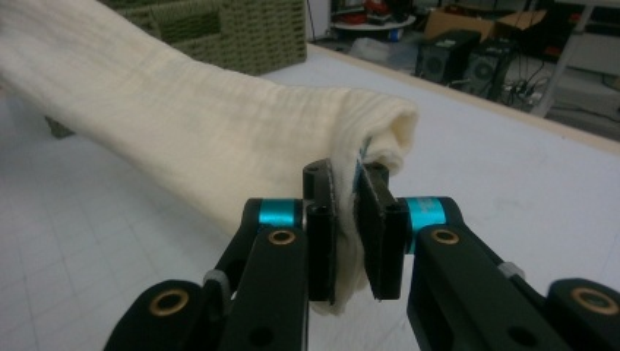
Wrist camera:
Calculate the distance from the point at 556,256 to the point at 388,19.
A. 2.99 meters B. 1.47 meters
A.
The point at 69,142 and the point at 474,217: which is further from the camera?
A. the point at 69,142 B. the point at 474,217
A.
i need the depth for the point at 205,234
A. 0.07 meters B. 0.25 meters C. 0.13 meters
B.
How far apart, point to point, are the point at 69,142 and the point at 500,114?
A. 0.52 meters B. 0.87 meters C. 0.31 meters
A.
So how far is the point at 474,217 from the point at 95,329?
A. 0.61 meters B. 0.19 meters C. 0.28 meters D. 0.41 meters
C.
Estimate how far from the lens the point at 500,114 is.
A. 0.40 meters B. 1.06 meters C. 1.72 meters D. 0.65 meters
A.
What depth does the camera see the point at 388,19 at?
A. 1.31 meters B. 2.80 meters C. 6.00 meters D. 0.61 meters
B.
